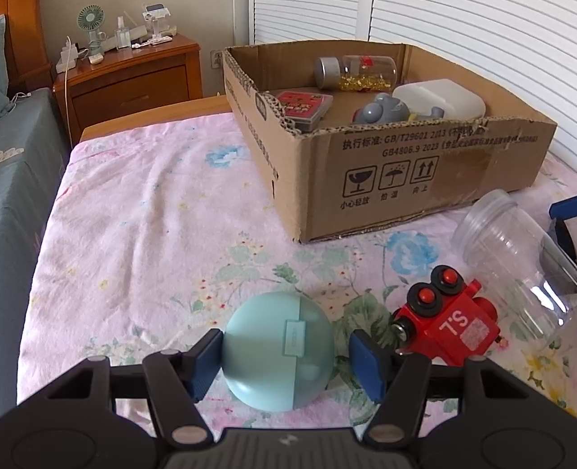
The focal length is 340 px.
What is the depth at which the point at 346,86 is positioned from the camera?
367 mm

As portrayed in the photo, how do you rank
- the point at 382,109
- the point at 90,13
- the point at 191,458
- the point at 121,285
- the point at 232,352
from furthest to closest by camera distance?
the point at 90,13, the point at 382,109, the point at 121,285, the point at 232,352, the point at 191,458

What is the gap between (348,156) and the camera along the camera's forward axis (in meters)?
0.172

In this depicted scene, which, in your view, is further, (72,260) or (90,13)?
(90,13)

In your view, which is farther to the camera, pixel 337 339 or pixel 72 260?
pixel 72 260

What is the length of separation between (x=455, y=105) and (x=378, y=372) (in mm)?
253

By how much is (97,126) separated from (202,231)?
25.8 centimetres

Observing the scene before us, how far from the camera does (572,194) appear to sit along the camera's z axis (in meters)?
0.270

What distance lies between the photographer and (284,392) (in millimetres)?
124

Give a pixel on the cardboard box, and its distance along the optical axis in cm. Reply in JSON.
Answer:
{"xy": [427, 167], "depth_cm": 19.8}

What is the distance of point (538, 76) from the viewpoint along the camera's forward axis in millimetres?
396

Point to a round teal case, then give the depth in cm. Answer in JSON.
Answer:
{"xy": [277, 351], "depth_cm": 12.9}

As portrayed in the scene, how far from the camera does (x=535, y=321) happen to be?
0.132 meters

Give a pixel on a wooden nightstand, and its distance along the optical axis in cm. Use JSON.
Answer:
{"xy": [130, 68], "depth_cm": 85.0}

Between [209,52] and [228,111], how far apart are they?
3.998 ft

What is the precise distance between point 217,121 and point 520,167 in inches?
11.75

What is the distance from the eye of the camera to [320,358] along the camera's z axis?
0.130 meters

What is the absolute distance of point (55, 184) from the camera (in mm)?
683

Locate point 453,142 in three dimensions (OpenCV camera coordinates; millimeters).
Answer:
(105, -60, 191)

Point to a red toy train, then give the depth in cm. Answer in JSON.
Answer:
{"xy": [445, 322], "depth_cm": 13.9}

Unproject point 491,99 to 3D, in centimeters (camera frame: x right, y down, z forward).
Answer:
(21.4, -14.7, 28.6)

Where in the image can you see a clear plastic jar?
[517,261]
